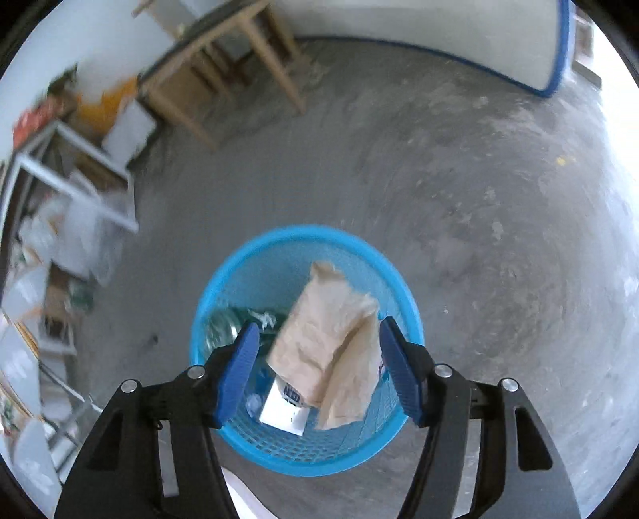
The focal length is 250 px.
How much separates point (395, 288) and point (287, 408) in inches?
5.61

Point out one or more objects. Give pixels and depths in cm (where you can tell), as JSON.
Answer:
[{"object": "concrete floor", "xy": [459, 200], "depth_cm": 38.8}, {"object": "blue mesh bin", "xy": [280, 455]}, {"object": "crumpled brown paper", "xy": [332, 347]}, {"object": "toothpaste box", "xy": [284, 411], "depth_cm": 19.3}]

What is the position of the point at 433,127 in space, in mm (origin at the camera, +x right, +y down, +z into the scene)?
(269, -314, 459)

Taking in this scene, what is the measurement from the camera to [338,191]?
19.43 inches

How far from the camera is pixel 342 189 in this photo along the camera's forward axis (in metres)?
0.492

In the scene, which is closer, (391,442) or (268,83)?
(391,442)

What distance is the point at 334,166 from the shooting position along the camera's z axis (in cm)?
52.2

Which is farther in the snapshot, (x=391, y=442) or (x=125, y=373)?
(x=125, y=373)

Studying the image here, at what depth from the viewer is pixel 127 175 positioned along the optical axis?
1.088 m

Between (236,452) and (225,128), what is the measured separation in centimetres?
103.4

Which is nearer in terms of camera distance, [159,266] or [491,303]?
[491,303]

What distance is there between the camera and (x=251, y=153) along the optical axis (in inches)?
26.12

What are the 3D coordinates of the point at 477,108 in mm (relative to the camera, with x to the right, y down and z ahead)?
(408, -393, 429)

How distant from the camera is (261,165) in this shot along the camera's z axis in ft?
2.041

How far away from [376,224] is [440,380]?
39.6cm

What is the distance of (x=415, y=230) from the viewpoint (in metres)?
0.405

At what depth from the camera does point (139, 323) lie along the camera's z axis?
0.635m

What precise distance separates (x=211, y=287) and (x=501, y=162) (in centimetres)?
56.8
